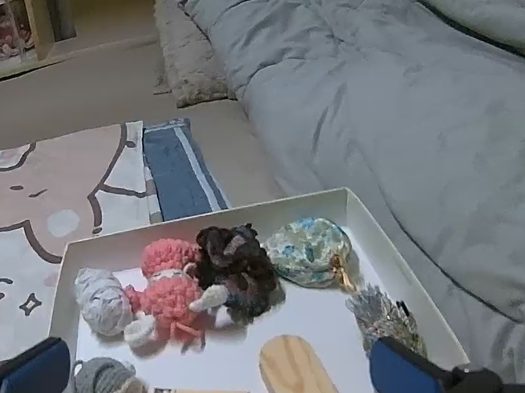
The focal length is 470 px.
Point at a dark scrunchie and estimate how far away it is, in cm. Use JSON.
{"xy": [236, 270], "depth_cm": 42.9}
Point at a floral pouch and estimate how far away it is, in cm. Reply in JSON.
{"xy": [309, 251], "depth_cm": 45.3}
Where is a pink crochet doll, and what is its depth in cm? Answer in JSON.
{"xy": [169, 285], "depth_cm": 40.8}
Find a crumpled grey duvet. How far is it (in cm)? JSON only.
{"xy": [498, 115], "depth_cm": 41.5}
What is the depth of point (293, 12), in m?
0.801
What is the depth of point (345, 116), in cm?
57.1
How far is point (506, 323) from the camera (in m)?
0.289
